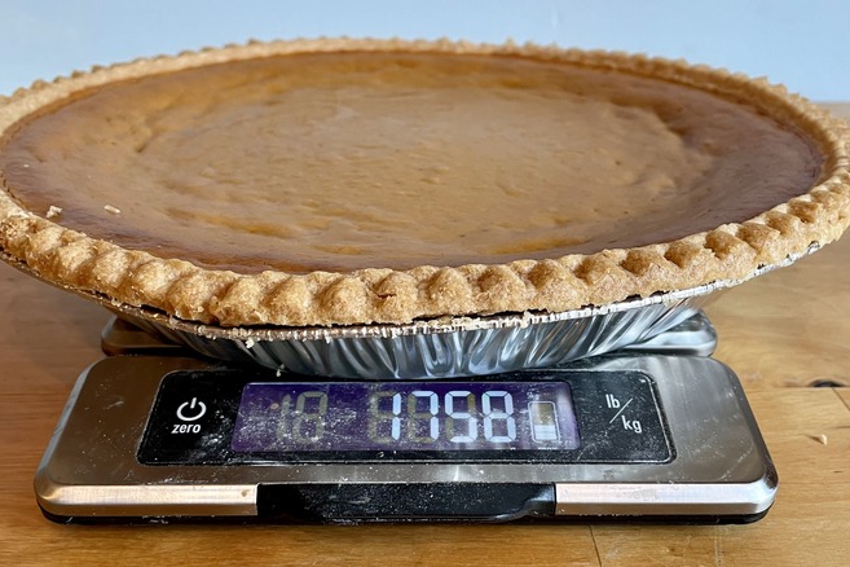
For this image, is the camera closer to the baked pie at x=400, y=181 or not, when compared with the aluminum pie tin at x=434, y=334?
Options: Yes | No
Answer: No
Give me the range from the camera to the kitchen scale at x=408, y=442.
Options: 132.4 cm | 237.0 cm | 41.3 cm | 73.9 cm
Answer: 41.3 cm
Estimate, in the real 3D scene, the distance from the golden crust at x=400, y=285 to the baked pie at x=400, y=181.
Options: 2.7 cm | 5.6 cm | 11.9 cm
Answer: 11.9 cm
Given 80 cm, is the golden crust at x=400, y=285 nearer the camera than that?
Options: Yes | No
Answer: Yes
